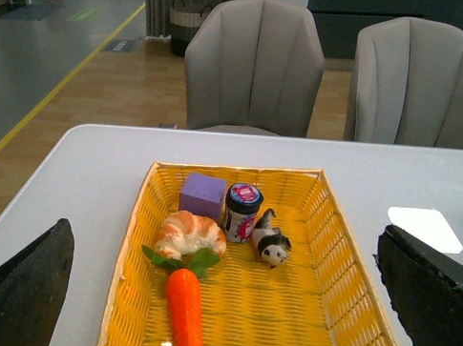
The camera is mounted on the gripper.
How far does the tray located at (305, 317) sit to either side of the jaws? Right by 0.132 meters
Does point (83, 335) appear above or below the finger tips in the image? Below
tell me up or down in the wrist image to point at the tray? Down
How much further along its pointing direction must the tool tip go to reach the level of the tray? Approx. 0.215 meters
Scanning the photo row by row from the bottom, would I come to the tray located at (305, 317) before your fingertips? Yes
